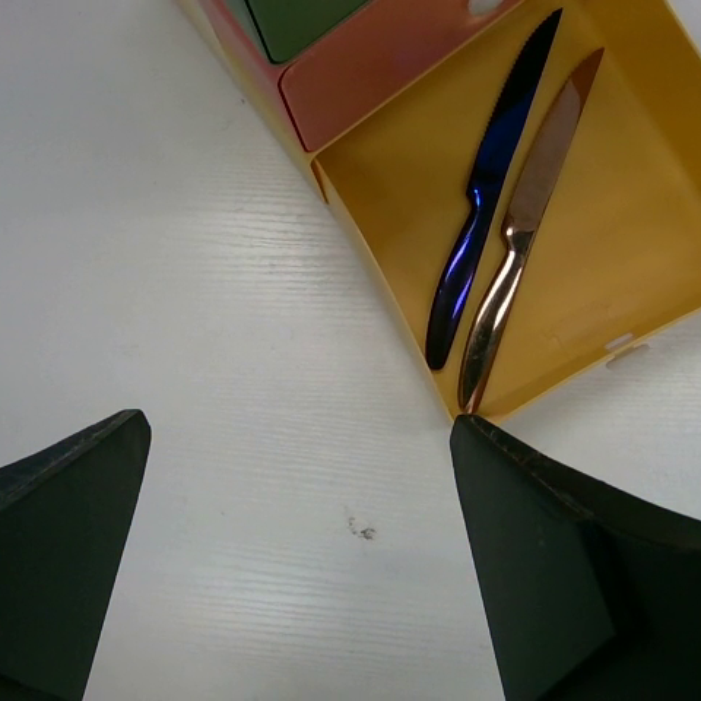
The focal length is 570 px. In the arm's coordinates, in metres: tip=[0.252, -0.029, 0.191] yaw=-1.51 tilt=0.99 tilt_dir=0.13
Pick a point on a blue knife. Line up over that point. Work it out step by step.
Blue knife: pixel (508, 117)
Going straight down, the gripper lands at: (344, 423)
Gap right in the picture ≈ 0.094 m
Gap up in the picture ≈ 0.174 m
Picture right, in the arm's axes = (cos(yaw), sin(yaw)) = (cos(-1.51), sin(-1.51)) = (0.061, -0.998)
Picture up, in the arm's axes = (-sin(yaw), cos(yaw)) = (0.998, 0.061)
Move = gap right × picture right + gap up × picture up = 0.094 × (0.061, -0.998) + 0.174 × (0.998, 0.061) = (0.179, -0.083) m
Goal = tip + move = (0.252, -0.029) + (0.179, -0.083) = (0.431, -0.112) m
Length of the move = √(0.179² + (-0.083)²) = 0.197 m
Already lined up (within 0.02 m)? 0.197 ≥ 0.02, so no
